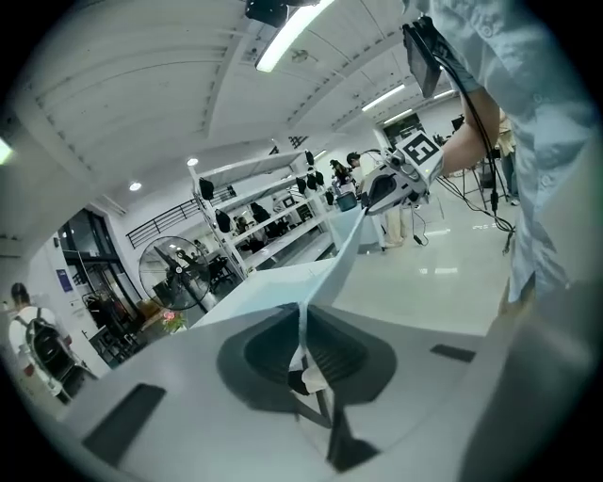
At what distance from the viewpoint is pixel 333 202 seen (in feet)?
8.635

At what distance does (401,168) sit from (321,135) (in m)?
4.800

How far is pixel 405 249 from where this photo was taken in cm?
156.9

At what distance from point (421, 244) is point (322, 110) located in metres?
3.708

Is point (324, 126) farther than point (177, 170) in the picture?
No

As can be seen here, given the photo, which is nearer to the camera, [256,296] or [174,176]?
[256,296]

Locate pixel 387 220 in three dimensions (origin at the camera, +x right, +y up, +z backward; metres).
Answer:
(1.088, 0.213, -1.626)

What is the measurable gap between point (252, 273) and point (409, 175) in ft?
3.093

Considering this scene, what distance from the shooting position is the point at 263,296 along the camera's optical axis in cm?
62.5

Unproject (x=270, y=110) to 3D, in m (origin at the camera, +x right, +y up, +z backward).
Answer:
(-0.583, 2.459, -2.176)

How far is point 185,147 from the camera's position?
64.77 inches

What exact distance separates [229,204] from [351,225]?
1.545 m

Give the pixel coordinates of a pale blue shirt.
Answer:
[543,122]

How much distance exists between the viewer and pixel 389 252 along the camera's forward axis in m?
1.687

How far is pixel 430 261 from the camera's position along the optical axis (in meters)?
1.176

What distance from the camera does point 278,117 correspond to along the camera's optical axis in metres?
2.506

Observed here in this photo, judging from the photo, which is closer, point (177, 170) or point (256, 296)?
point (256, 296)

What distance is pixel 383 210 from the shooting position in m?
0.264
